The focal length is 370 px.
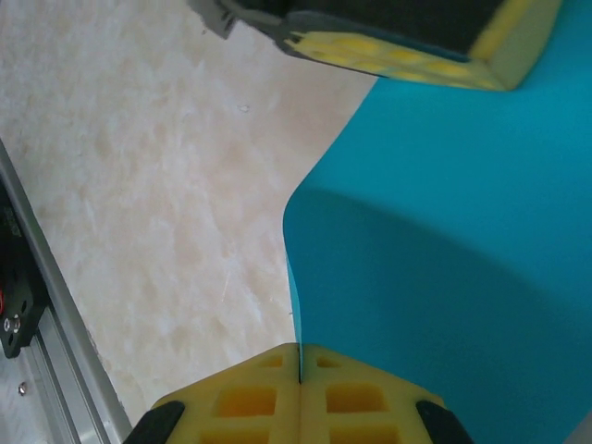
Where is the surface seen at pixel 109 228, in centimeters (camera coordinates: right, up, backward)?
(-11.8, -0.1, -22.8)

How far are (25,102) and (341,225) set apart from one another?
14.29 inches

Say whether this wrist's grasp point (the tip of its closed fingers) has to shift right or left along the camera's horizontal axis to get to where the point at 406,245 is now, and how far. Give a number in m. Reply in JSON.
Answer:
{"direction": "right", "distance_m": 0.035}

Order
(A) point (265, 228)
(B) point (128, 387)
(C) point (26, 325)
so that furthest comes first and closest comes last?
(C) point (26, 325)
(B) point (128, 387)
(A) point (265, 228)

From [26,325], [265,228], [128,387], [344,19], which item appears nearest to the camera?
[344,19]

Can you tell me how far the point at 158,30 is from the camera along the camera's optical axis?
0.709 ft

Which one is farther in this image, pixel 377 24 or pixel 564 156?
pixel 564 156

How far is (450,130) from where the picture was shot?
11.1 cm

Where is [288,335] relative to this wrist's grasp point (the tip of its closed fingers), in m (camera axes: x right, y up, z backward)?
(-0.004, -0.007, -0.049)

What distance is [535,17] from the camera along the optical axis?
0.08 m

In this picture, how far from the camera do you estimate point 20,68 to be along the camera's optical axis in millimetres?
355

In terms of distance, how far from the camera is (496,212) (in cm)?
10.2

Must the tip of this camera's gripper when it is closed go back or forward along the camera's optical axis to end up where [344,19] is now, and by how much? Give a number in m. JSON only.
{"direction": "back", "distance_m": 0.027}

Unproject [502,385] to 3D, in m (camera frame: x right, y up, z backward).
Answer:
(0.056, -0.043, -0.098)

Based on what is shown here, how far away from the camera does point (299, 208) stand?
14.3cm

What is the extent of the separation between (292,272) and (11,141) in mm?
365

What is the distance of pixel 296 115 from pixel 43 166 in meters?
0.26

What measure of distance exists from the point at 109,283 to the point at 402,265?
18.4cm

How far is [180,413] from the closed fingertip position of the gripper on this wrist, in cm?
3.8

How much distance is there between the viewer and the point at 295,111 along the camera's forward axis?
150mm

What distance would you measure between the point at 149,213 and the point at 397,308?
5.84 inches

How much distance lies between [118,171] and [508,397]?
0.748 feet

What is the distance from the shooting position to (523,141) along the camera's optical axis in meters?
0.10

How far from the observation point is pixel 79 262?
0.814 ft

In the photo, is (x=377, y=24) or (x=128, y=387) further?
(x=128, y=387)

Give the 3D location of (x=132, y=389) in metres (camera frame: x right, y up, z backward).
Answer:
(-0.090, -0.090, -0.199)

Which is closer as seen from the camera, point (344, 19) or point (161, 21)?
point (344, 19)
